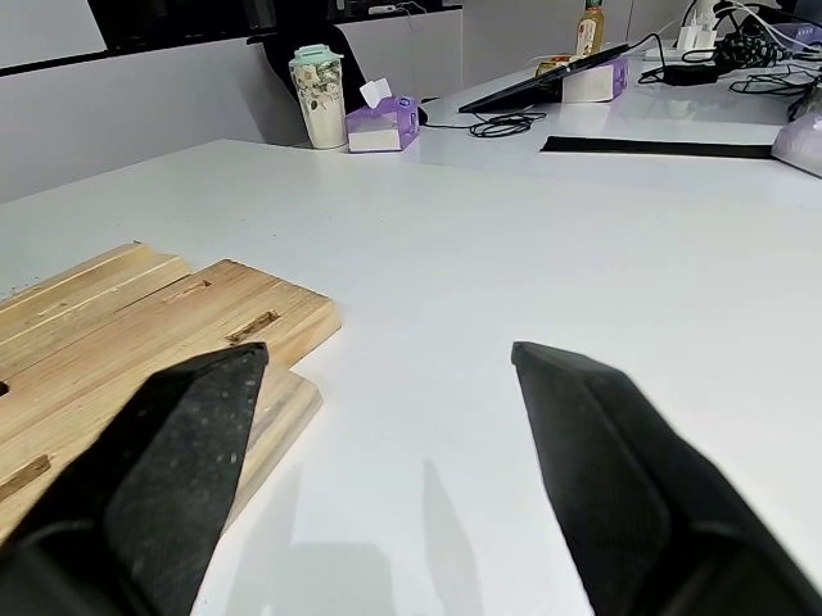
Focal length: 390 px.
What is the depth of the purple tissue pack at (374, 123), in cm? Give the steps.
True size ≈ 12.1 cm
Opposite edges: (347, 125), (417, 122)
Apparent size = √((417 - 347)² + (125 - 122)²) = 70 px
Distance from the camera = focal length × true size / apparent size = 390 × 12.1 / 70 = 67.4 cm
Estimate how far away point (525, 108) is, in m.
0.790
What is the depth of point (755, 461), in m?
0.164
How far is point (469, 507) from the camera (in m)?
0.163
